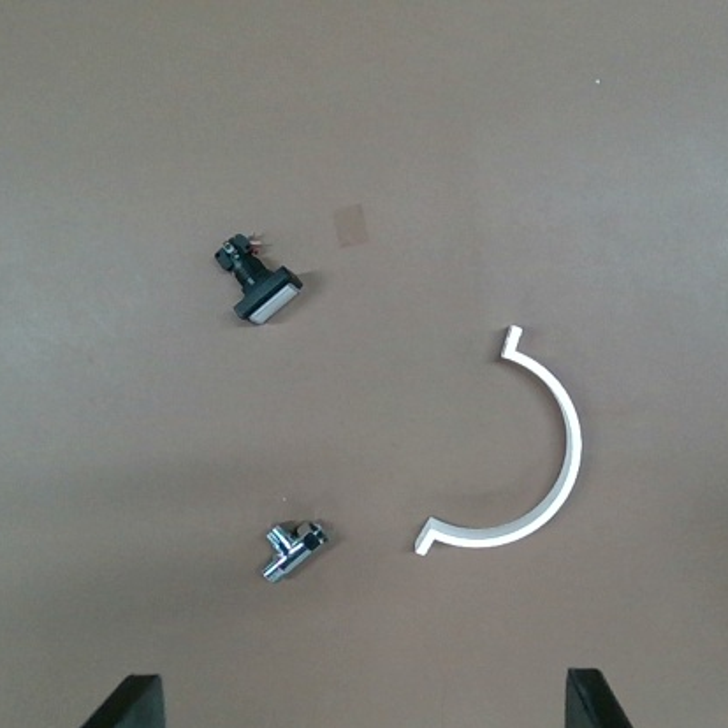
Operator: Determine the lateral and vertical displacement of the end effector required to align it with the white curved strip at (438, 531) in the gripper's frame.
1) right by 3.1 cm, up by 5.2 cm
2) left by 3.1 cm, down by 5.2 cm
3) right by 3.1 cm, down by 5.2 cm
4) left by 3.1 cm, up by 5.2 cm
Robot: 3)
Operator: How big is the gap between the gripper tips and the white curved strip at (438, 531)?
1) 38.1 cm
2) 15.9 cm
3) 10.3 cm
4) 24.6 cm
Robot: 1)
